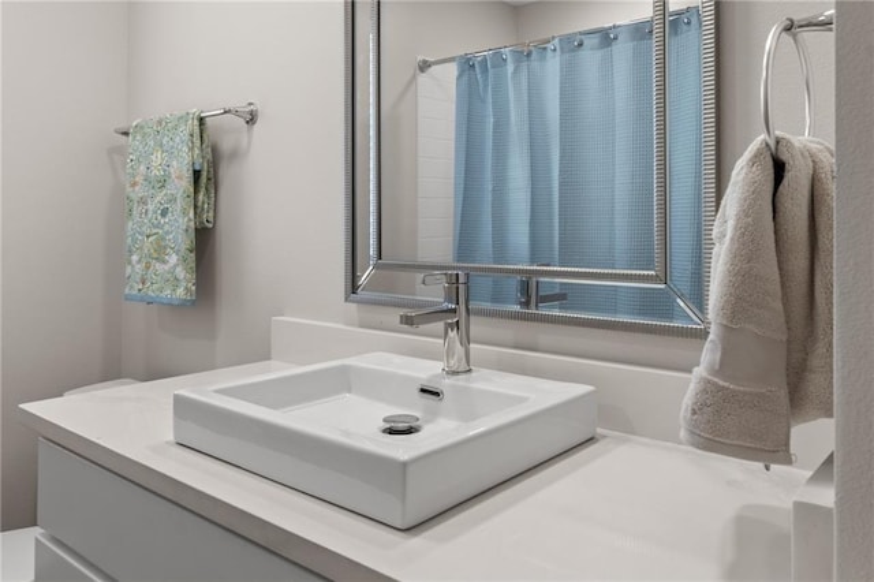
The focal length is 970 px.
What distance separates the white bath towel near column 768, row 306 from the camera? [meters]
0.94 metres
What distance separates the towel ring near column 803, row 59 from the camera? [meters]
1.09 metres
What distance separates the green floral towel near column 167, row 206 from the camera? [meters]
2.01 metres
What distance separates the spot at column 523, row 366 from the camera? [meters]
1.45 metres
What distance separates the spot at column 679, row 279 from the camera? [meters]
1.30 metres
